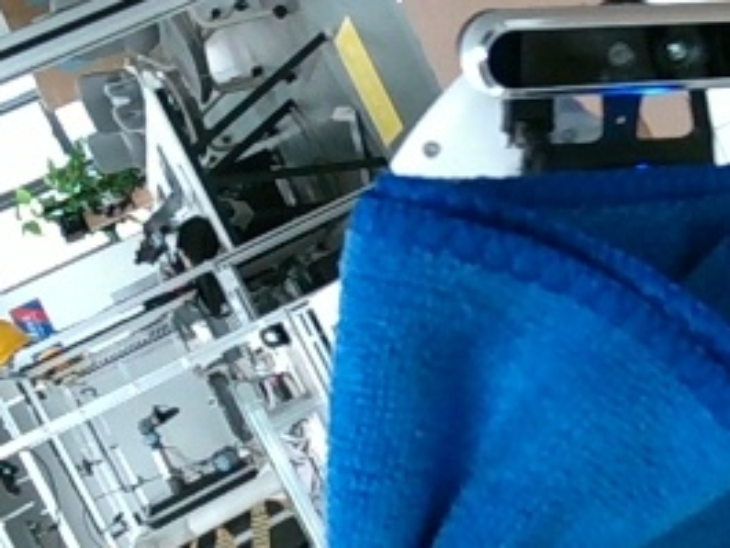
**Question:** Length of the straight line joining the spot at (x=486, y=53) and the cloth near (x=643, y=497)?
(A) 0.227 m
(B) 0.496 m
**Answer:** (A) 0.227 m

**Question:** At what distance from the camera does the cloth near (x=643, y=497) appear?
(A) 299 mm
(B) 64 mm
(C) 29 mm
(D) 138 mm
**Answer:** (D) 138 mm

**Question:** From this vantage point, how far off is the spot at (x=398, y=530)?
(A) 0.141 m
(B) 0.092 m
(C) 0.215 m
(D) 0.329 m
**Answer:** (A) 0.141 m

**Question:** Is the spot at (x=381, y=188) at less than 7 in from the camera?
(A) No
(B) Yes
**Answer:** (B) Yes

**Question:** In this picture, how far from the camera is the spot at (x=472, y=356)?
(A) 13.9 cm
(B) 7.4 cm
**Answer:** (A) 13.9 cm

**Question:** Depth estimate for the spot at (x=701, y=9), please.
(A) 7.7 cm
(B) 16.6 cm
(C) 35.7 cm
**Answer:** (C) 35.7 cm

